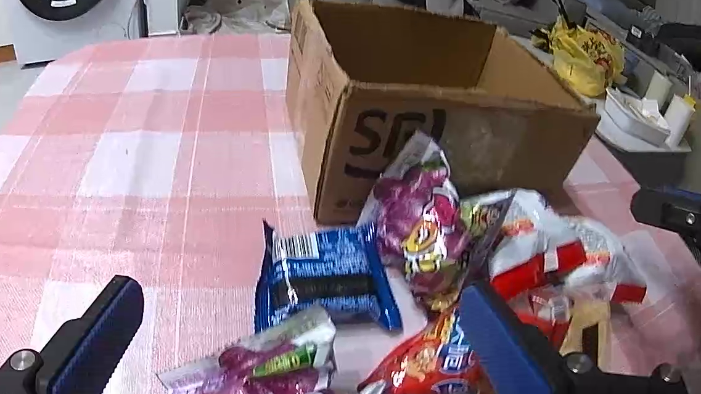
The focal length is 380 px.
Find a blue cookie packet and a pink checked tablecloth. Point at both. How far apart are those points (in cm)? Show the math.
Blue cookie packet: at (324, 277), depth ≈ 20.4 cm
Pink checked tablecloth: at (164, 154), depth ≈ 30.1 cm
Gap in the image plane ≈ 14.5 cm
Depth gap = 30.1 − 20.4 = 9.7 cm
Distance = √(gap in the image plane² + depth gap²) = √(14.5² + 9.7²) = 17.4 cm
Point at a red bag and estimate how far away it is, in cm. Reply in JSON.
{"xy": [441, 376], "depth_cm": 14.8}
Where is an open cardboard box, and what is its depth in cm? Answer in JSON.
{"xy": [441, 129], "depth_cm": 22.3}
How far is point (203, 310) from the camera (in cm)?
20.2
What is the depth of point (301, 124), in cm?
30.6
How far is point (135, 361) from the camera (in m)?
0.17
